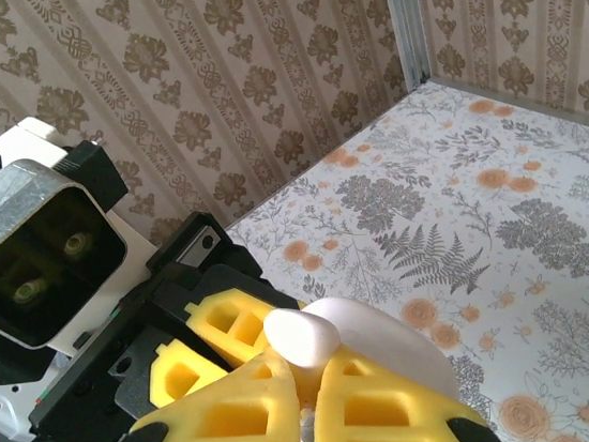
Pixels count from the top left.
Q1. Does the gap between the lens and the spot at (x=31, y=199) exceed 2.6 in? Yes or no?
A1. Yes.

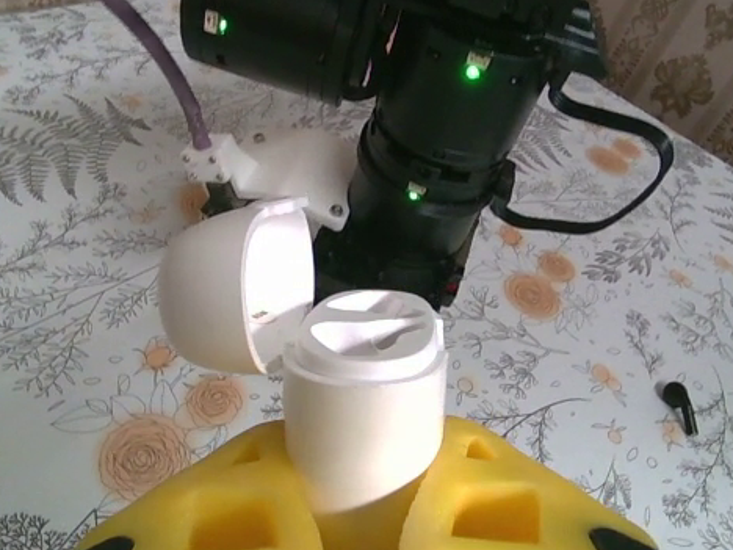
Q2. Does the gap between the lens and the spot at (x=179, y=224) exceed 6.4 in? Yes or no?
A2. Yes.

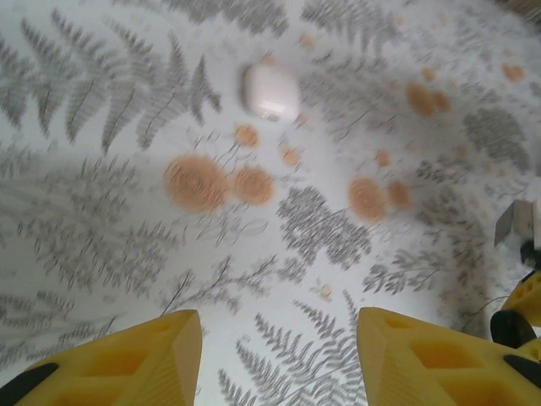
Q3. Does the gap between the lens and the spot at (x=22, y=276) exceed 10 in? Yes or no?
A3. No.

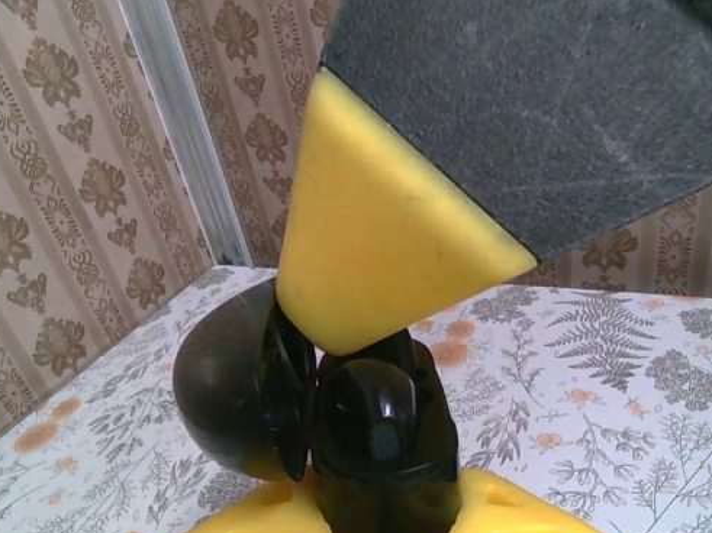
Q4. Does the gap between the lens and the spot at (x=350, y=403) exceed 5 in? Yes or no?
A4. No.

